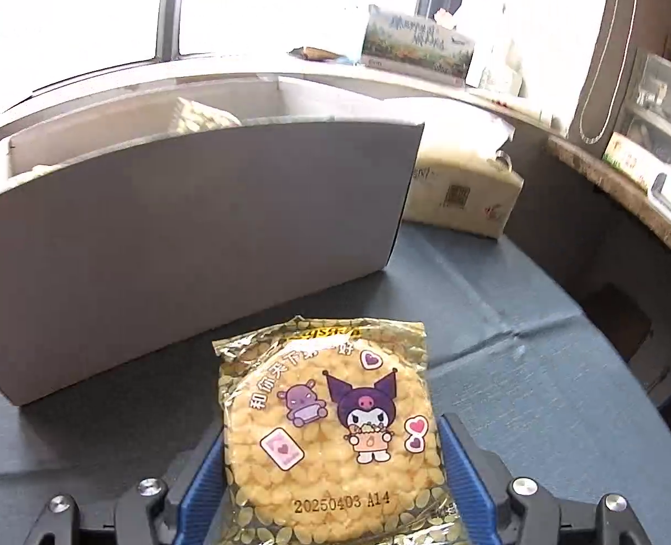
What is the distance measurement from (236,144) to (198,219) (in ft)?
0.128

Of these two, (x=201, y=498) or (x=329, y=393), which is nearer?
(x=201, y=498)

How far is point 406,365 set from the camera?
0.120 metres

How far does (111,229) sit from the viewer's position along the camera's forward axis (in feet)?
0.410

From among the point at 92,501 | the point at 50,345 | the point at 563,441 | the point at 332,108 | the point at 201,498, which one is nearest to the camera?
the point at 201,498

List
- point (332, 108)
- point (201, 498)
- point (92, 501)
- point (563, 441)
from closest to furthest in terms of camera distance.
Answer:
point (201, 498) → point (92, 501) → point (563, 441) → point (332, 108)

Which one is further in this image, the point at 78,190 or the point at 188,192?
the point at 188,192

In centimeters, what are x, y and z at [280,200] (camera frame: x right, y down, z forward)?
(-2.8, -3.8, 17.3)

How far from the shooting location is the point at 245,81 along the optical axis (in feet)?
0.994

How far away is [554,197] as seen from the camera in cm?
63.2

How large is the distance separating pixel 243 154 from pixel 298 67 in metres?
0.342

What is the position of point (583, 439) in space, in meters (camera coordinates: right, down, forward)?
(0.170, 0.104, 0.164)

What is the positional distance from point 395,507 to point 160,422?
0.410ft

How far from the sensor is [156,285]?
15.6 cm

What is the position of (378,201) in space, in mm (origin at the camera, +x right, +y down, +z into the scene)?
(27, -47, 216)

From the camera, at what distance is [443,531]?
3.14 inches

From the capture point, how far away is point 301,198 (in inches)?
7.10

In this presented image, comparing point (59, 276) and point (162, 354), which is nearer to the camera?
point (59, 276)

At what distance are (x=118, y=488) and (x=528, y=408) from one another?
0.790ft

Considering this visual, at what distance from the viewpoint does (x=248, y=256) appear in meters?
0.183

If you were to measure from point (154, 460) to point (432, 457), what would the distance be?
128mm

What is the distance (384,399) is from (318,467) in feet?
0.104

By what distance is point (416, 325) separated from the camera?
0.447 ft
